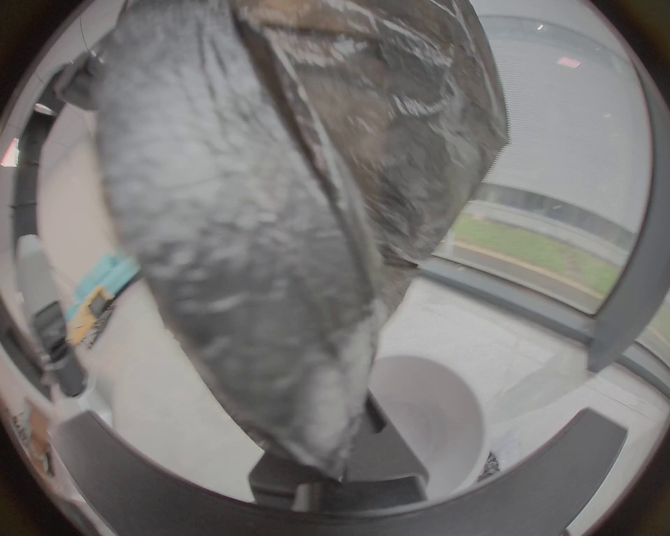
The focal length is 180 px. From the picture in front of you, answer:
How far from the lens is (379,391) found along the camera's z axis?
0.935 ft
